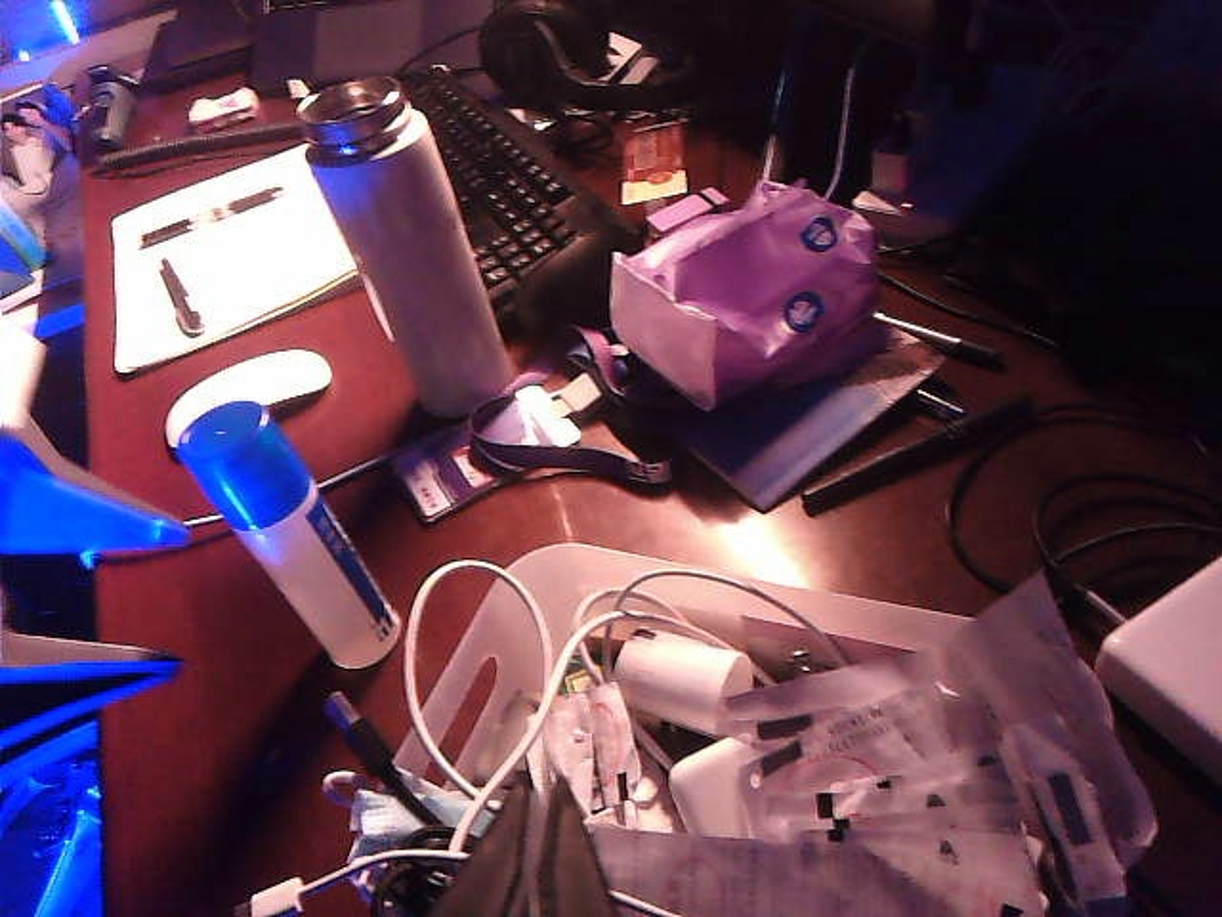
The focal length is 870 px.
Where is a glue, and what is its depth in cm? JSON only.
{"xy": [287, 518], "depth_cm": 36.5}
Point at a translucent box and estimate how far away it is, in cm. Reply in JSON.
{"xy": [552, 572], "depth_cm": 35.6}
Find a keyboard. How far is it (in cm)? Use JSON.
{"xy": [506, 182], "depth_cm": 71.0}
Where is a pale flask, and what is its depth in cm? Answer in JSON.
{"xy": [411, 249], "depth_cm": 47.4}
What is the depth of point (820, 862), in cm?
26.1
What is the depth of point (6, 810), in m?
0.862
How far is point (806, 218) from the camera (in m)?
0.502
